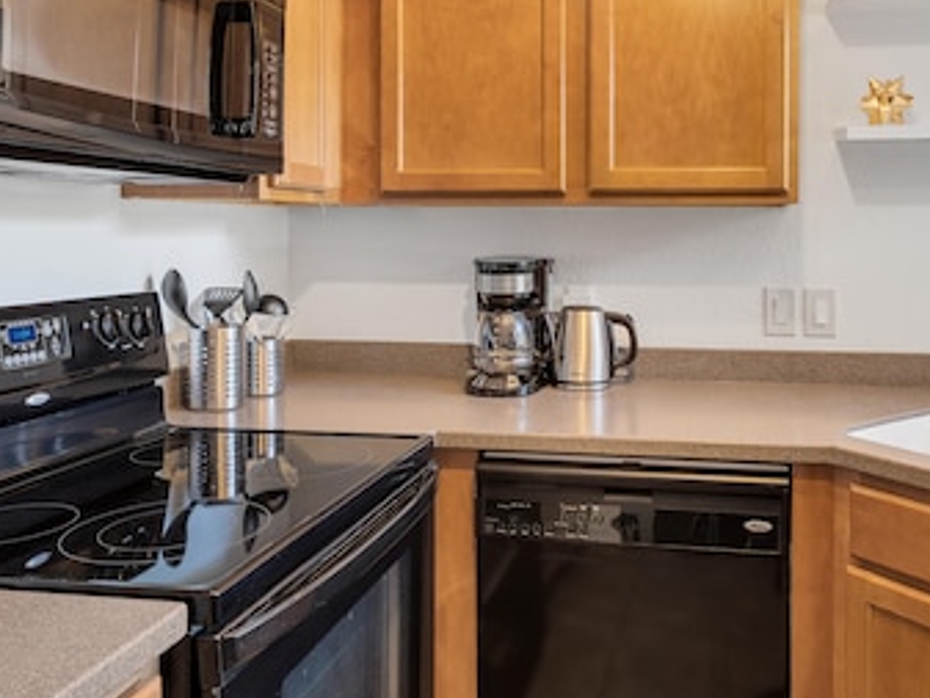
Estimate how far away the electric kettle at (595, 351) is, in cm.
227.0
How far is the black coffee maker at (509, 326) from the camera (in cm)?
224.4
